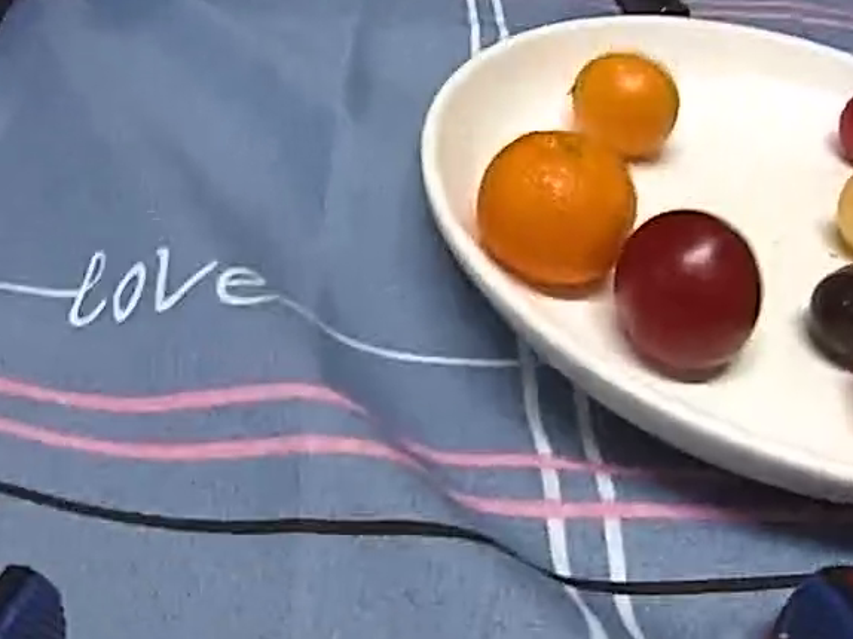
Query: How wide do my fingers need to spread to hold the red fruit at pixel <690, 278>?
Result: around 3.8 centimetres
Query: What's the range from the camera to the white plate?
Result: around 33.0 centimetres
